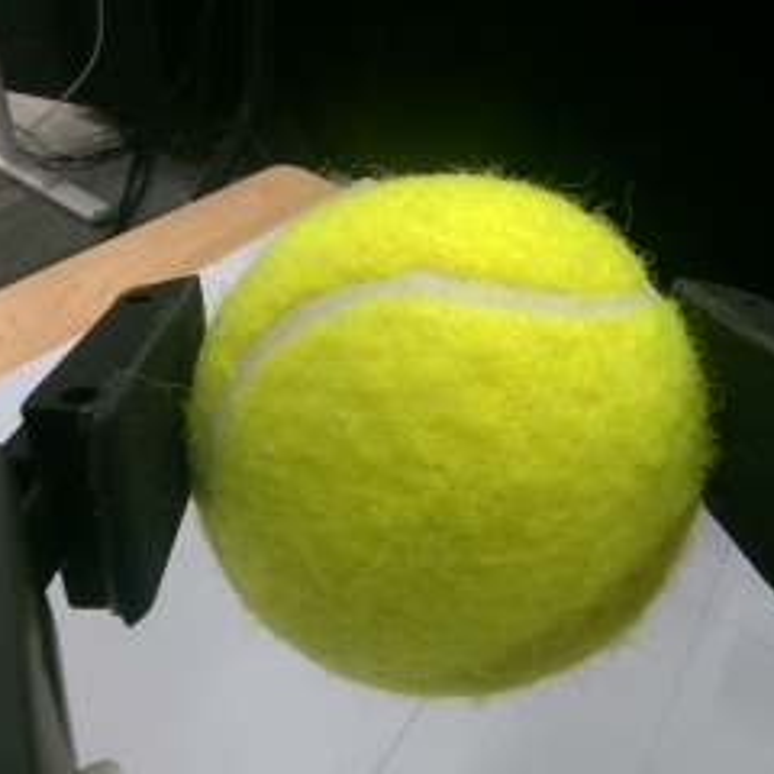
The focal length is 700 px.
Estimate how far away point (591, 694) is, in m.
0.32
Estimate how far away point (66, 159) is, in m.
1.99
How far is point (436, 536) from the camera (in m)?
0.08
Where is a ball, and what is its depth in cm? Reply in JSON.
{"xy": [449, 430], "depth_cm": 7.5}
